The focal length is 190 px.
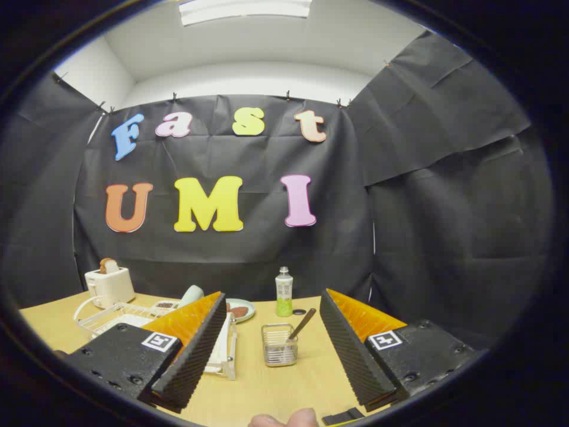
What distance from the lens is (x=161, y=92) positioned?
912 millimetres

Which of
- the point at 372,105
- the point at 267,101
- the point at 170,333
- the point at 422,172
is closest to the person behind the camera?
the point at 170,333

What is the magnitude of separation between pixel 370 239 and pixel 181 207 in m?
1.04

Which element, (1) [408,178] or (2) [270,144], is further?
(2) [270,144]

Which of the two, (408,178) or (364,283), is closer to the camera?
(408,178)

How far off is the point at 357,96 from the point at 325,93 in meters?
0.30

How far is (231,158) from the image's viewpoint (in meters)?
0.97

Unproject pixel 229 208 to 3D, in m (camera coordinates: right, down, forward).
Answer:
(-0.274, -0.029, 0.920)

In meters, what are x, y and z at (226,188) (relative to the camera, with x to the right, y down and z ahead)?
(-0.295, -0.145, 0.934)

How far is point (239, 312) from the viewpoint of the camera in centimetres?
59.4

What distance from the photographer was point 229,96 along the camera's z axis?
1.03m

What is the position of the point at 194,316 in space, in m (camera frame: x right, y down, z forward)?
(-0.056, 0.075, 0.093)

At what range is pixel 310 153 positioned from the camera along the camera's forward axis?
1092 millimetres

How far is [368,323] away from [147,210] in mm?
1032

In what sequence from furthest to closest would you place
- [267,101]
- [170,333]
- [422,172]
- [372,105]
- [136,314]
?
[267,101] > [372,105] > [422,172] > [136,314] > [170,333]

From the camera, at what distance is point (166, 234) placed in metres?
0.81

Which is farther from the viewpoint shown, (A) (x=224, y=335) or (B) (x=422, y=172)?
(B) (x=422, y=172)

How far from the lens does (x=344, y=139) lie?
1.15 m

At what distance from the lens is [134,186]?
0.78 metres

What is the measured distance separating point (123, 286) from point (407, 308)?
1278 millimetres

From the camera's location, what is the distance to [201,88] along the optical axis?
1.00 m

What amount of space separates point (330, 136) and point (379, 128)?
33.4 cm

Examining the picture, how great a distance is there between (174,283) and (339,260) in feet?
2.87
